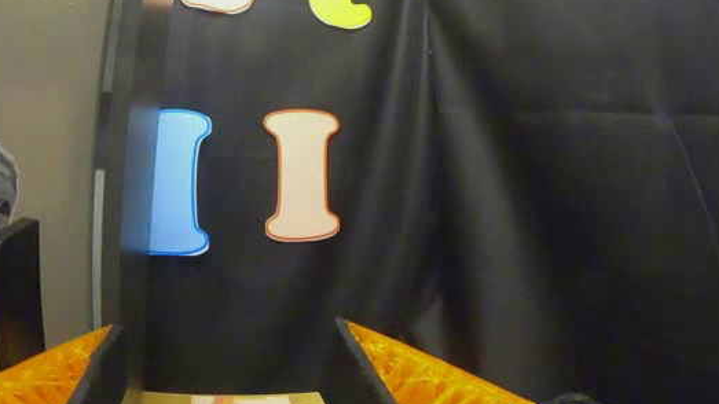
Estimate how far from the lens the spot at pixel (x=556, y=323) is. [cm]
Around 70 centimetres

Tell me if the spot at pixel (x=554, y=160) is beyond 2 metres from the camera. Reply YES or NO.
NO

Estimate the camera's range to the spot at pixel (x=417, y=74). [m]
Around 1.04 metres

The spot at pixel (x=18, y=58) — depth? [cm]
Around 14 centimetres

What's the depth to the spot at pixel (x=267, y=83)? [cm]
Around 88 centimetres

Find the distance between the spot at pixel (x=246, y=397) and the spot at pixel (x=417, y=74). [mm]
Around 890 millimetres

